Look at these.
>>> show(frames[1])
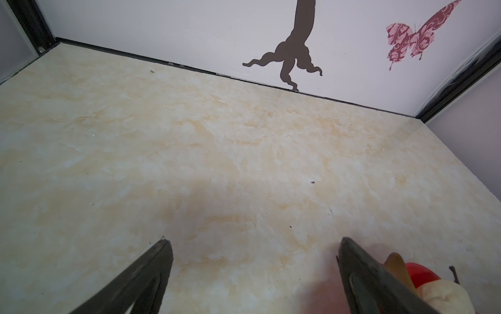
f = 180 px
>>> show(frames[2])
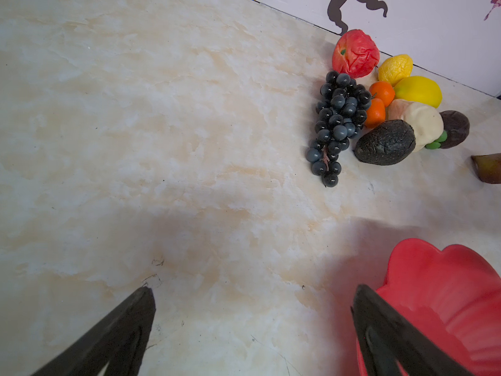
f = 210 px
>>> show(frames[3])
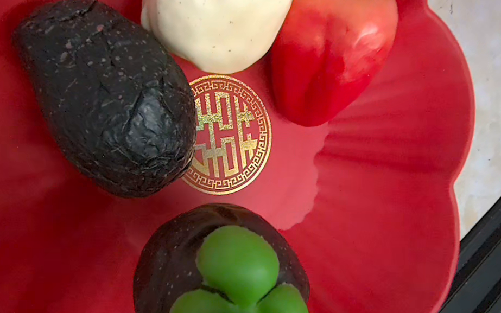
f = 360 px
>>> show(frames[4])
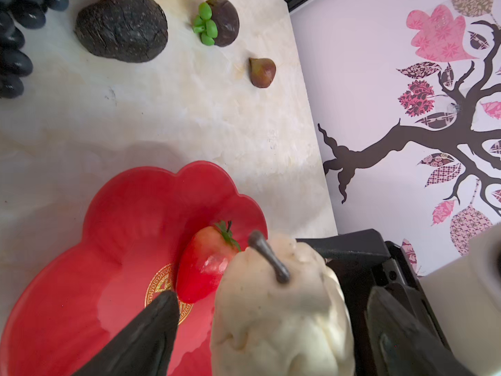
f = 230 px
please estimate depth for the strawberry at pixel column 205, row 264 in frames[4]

24.9 cm.

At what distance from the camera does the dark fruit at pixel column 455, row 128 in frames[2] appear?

33.9 cm.

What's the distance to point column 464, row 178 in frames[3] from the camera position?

26.8 cm.

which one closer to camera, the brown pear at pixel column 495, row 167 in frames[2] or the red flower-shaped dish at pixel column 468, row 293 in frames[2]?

The red flower-shaped dish.

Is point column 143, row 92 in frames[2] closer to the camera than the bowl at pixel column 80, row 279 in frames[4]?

No.

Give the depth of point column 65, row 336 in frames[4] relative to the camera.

17.7 cm.

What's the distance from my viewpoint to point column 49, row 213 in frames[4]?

19.6 cm.

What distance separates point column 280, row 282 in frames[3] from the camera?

11.1 cm.

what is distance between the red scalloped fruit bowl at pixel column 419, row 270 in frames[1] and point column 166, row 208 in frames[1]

34.2 cm.

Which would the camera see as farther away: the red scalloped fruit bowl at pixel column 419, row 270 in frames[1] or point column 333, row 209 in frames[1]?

Point column 333, row 209 in frames[1].

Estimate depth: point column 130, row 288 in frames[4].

23.4 cm.

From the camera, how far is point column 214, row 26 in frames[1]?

43.0 cm.

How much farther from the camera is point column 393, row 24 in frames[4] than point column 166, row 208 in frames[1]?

32.5 cm.

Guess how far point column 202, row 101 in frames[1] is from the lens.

38.6 cm.

